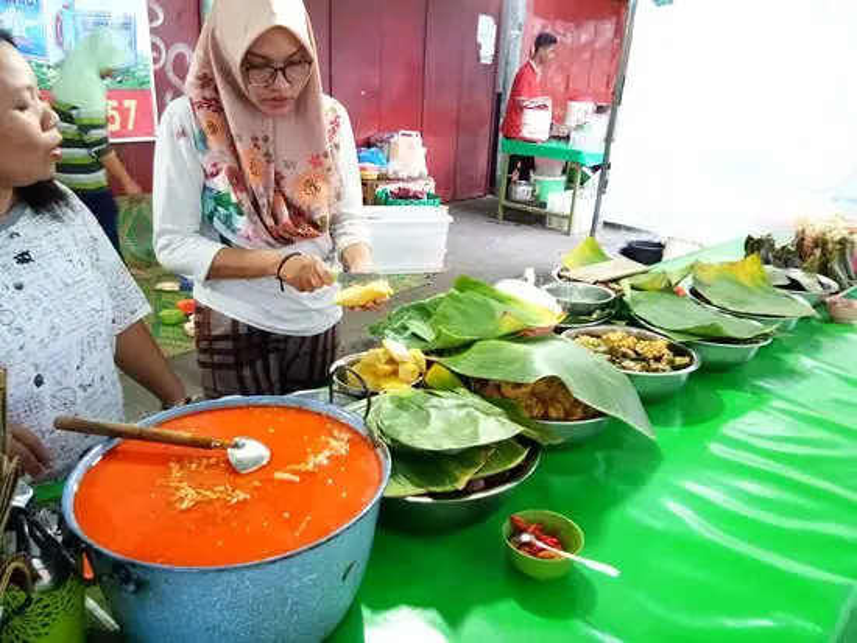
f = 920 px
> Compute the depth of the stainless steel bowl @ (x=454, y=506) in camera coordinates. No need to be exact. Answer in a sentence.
From the lens, the stainless steel bowl @ (x=454, y=506) is about 145 centimetres away.
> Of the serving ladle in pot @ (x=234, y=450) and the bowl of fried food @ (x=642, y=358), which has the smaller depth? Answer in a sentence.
Looking at the serving ladle in pot @ (x=234, y=450) and the bowl of fried food @ (x=642, y=358), what sits nearer the lens is the serving ladle in pot.
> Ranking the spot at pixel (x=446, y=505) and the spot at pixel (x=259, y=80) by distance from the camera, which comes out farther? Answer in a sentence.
Ranking the spot at pixel (x=446, y=505) and the spot at pixel (x=259, y=80) by depth, the farther comes out as the spot at pixel (x=259, y=80).
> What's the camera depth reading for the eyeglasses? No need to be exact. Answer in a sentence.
Seen from the camera, the eyeglasses lie at a depth of 191 centimetres.
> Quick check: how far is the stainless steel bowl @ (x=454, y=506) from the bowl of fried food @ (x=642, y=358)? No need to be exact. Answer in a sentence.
As the crow flies, the stainless steel bowl @ (x=454, y=506) to the bowl of fried food @ (x=642, y=358) is 73 centimetres.
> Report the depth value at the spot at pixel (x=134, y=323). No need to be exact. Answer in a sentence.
As far as I can tell, the spot at pixel (x=134, y=323) is 188 centimetres from the camera.
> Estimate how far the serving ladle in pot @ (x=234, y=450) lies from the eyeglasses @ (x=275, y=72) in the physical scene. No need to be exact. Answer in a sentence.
Measured point to point, the eyeglasses @ (x=275, y=72) and the serving ladle in pot @ (x=234, y=450) are 92 centimetres apart.
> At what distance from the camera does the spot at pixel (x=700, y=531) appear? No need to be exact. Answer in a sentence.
The z-distance from the camera to the spot at pixel (x=700, y=531) is 159 centimetres.
